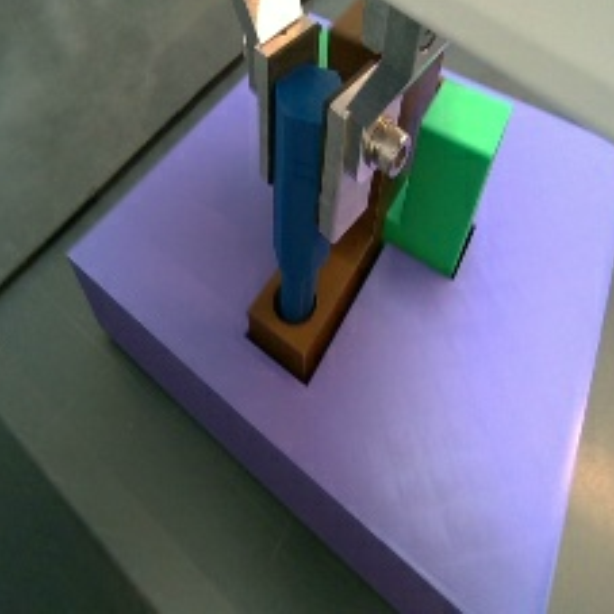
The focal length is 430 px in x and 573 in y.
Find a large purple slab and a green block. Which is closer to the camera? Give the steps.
Large purple slab: pixel (434, 447), depth ≈ 16.3 cm
Green block: pixel (434, 209), depth ≈ 18.8 cm
Comparison: 16.3 < 18.8
Closer to the camera: large purple slab
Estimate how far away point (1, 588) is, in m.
0.188
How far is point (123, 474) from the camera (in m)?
0.215
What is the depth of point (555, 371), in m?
0.177
